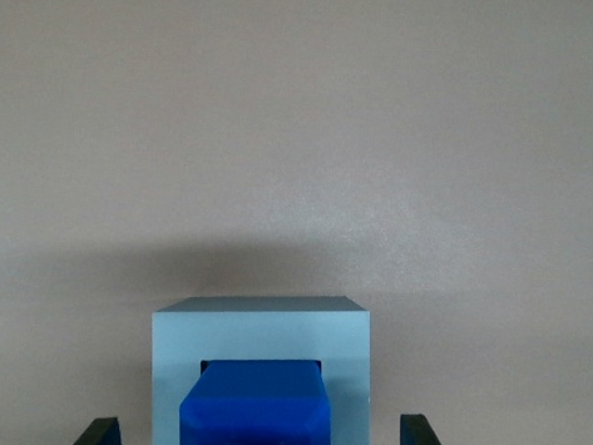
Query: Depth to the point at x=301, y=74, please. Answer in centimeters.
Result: around 28.6 centimeters
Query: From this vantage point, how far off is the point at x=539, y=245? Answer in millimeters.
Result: around 282 millimeters
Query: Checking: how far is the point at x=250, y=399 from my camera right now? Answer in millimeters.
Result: around 145 millimeters
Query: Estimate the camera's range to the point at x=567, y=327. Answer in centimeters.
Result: around 27.8 centimeters
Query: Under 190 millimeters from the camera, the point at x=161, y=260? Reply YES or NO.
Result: NO
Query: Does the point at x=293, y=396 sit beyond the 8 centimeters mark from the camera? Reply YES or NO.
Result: YES
